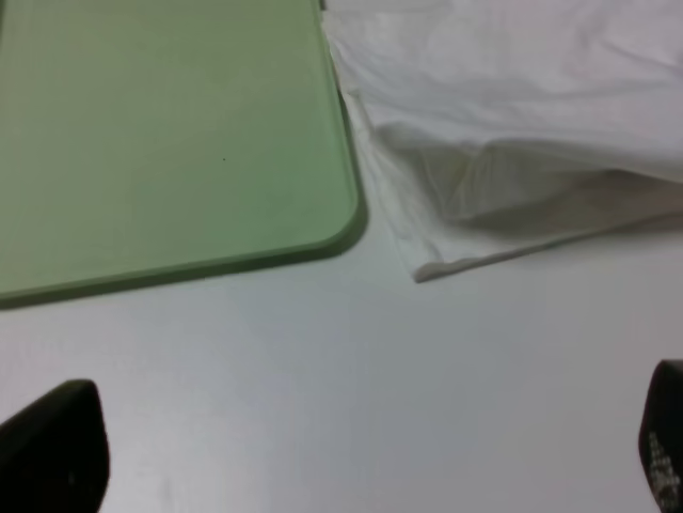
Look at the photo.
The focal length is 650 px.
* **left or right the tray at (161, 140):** left
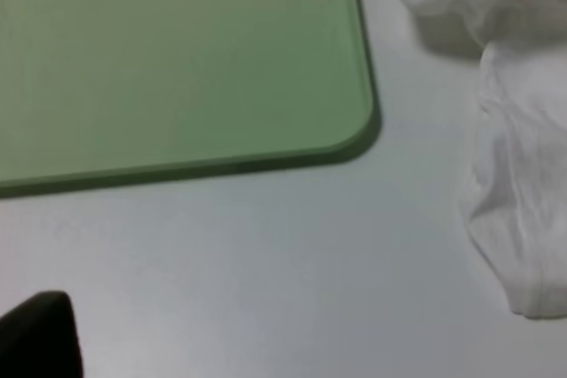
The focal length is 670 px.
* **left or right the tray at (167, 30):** left
